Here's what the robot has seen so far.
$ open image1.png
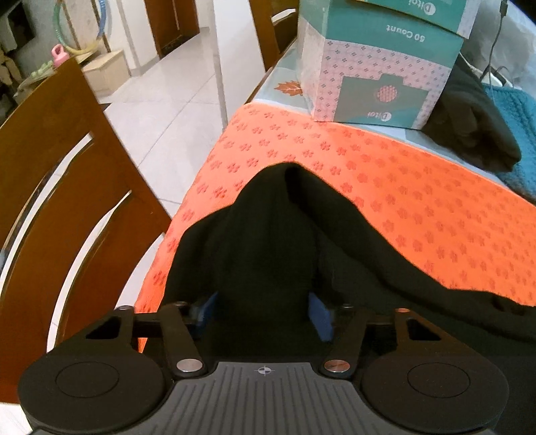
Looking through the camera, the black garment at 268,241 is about 5.8 in away.
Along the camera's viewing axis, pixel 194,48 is 80.5 in out.
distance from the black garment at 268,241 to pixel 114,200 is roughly 10.8 in
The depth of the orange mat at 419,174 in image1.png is 9.1 in.
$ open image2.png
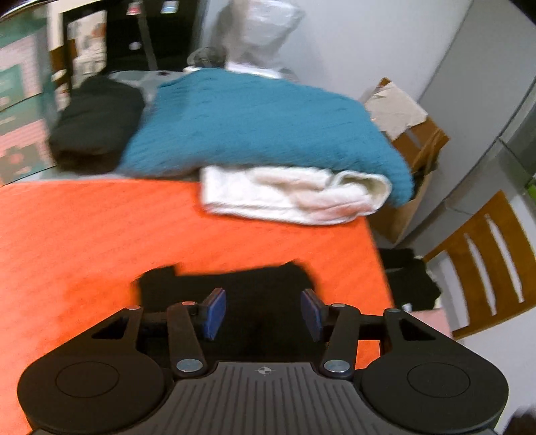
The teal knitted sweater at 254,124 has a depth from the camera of 12.8 in.
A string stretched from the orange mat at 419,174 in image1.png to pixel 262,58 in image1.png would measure 14.8 in.
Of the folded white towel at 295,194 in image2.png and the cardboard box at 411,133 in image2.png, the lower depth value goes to the folded white towel.
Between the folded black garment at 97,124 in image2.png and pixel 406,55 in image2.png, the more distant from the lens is pixel 406,55 in image2.png.
